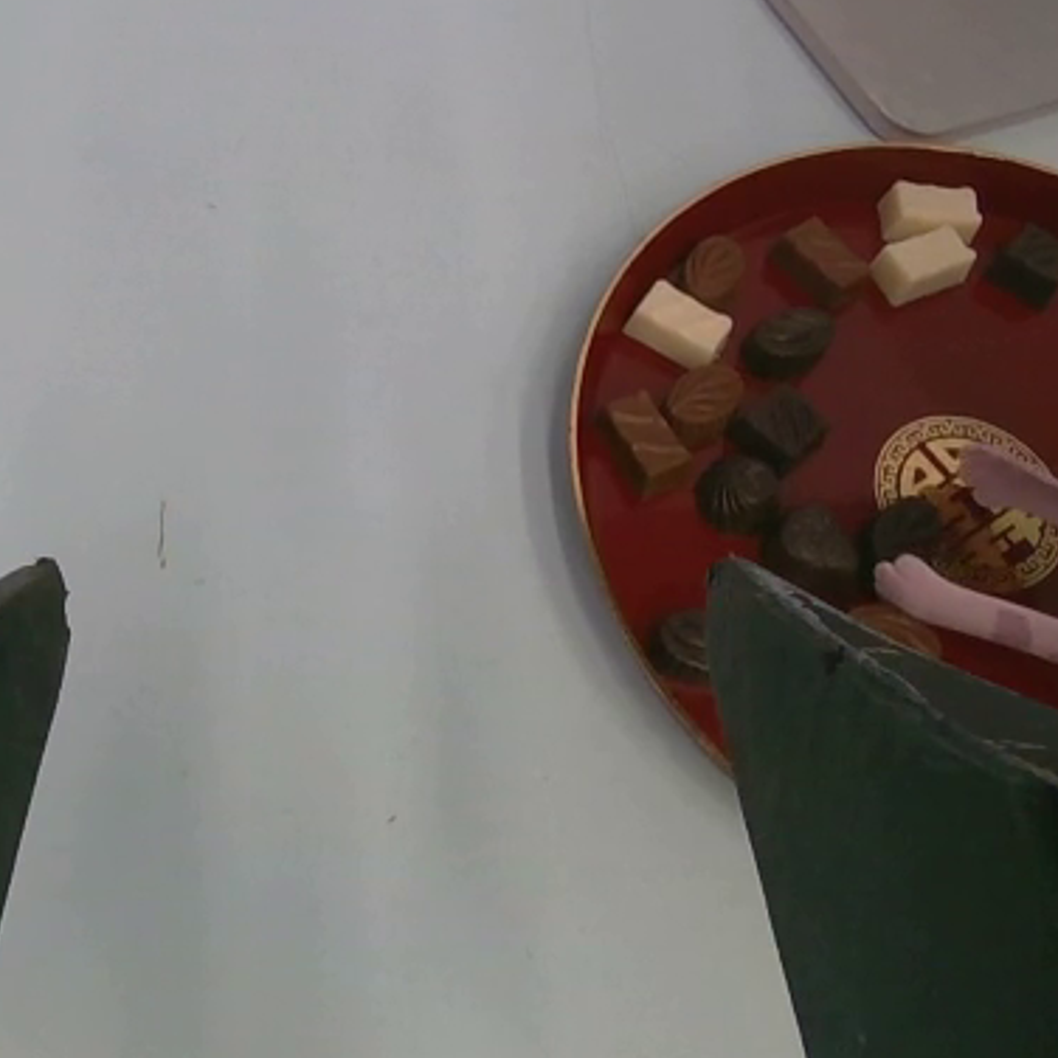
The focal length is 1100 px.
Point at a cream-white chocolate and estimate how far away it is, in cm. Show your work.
Pixel: (671, 322)
Edge pixels: (640, 304), (721, 350)
Apparent size = sqrt((721 - 640)**2 + (350 - 304)**2) = 93 px
True size ~ 3.5 cm
Depth = focal length * true size / apparent size = 1100 * 3.5 / 93 = 41.4 cm
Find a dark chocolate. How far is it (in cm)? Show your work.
Pixel: (738, 491)
Edge pixels: (696, 495), (778, 495)
Apparent size = 778 - 696 = 82 px
True size ~ 2.7 cm
Depth = focal length * true size / apparent size = 1100 * 2.7 / 82 = 36.2 cm
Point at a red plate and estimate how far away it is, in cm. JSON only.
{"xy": [1056, 378], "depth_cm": 42.4}
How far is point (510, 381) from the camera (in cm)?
41.8
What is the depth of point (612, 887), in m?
0.33
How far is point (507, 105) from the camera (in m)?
0.49
